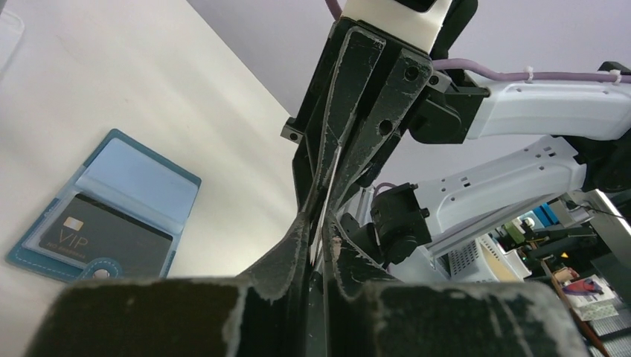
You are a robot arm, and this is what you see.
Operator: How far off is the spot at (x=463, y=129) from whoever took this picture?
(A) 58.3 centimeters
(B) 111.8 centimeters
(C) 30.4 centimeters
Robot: C
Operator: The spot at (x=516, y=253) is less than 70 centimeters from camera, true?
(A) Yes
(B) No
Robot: B
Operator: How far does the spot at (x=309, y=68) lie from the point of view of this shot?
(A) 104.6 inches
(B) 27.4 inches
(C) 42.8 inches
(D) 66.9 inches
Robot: B
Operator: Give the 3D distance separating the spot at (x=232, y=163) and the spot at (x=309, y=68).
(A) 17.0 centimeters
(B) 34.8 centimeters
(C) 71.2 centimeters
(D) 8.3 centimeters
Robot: B
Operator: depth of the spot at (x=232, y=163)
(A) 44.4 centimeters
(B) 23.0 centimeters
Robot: A
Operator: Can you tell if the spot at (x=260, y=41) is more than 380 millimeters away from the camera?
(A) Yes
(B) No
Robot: A
